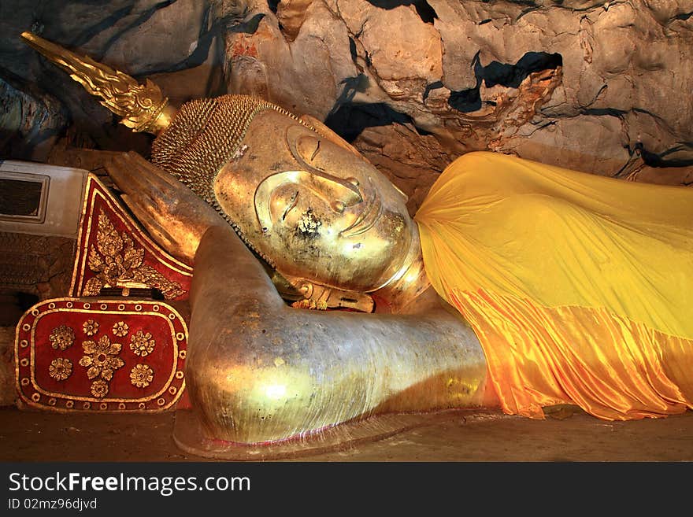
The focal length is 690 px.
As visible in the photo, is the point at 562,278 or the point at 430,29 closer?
the point at 562,278

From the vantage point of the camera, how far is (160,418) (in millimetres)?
2156

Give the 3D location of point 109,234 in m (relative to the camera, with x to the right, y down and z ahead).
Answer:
(-0.85, -0.09, 2.48)

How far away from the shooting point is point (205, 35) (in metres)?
3.18

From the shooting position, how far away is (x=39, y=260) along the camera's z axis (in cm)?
244

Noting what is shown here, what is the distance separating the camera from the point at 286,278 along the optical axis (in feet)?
9.05

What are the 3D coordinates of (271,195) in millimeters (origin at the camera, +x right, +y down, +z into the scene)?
(-284, -238, 2607)

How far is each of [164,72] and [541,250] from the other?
1.92m

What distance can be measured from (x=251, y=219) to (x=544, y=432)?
1.30 meters

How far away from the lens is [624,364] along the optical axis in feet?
8.07

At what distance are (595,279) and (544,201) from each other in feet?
1.17

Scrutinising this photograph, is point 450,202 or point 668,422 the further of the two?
point 450,202

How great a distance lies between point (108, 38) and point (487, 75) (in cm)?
181

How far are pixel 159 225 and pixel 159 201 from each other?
0.09 metres

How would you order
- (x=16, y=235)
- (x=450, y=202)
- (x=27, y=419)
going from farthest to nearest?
(x=450, y=202) > (x=16, y=235) > (x=27, y=419)

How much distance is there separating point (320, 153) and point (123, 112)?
2.68 feet

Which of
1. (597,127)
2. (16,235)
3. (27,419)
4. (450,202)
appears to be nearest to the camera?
(27,419)

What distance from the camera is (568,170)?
313 cm

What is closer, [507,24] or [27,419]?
[27,419]

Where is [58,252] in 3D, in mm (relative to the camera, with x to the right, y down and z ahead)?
(-1019, -22, 2447)

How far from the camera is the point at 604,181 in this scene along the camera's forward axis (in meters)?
3.10

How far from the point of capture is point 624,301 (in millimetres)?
2504

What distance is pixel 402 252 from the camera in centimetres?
272
